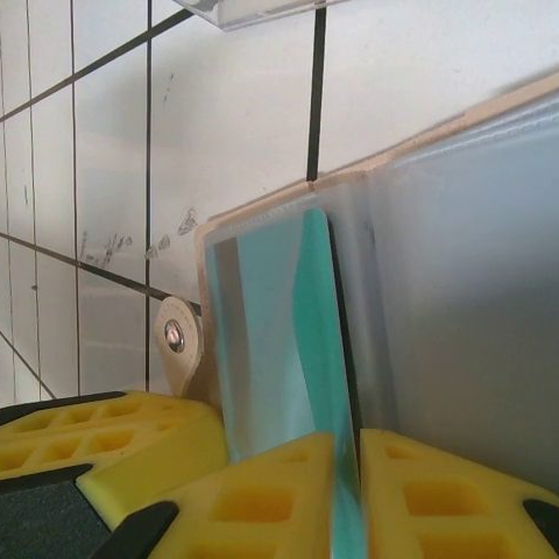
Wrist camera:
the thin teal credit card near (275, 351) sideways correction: left by 2 cm
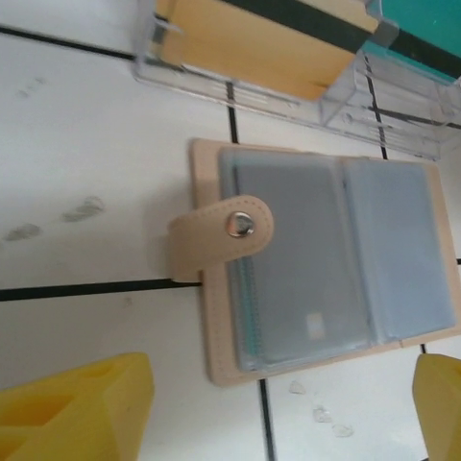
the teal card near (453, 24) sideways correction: right by 9 cm
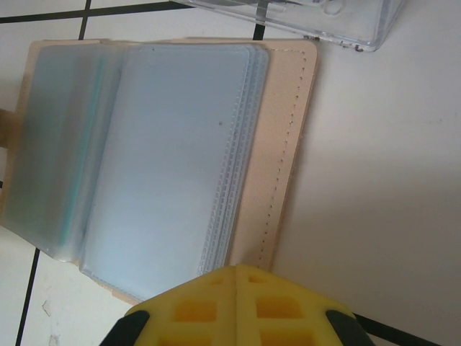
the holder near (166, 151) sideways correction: left by 3 cm
